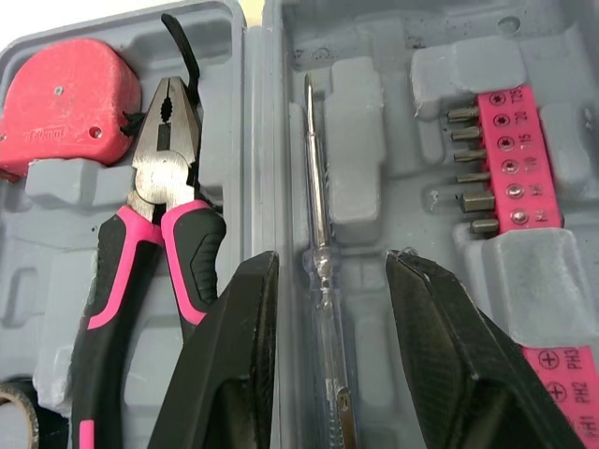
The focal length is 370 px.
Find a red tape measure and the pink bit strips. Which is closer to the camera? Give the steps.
Red tape measure: pixel (65, 98), depth: about 15.1 cm
Pink bit strips: pixel (500, 159), depth: about 10.7 cm
Depths: 10.7 < 15.1
Closer: pink bit strips
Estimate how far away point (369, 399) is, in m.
0.103
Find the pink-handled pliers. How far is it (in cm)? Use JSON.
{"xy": [159, 214], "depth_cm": 13.4}
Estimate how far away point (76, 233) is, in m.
0.144
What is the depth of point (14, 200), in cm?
15.4
